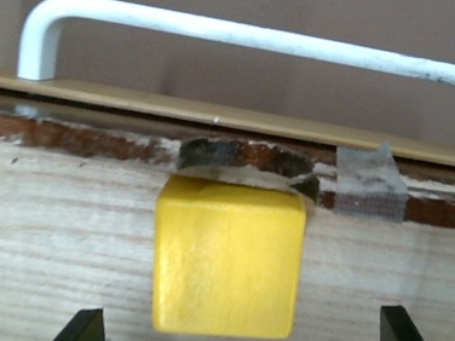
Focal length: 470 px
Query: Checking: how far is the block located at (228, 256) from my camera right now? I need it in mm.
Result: 150mm
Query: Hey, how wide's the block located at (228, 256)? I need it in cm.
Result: 5cm
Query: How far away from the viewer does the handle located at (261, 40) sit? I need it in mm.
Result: 150mm
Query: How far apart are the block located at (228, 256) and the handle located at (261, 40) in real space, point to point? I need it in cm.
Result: 7cm
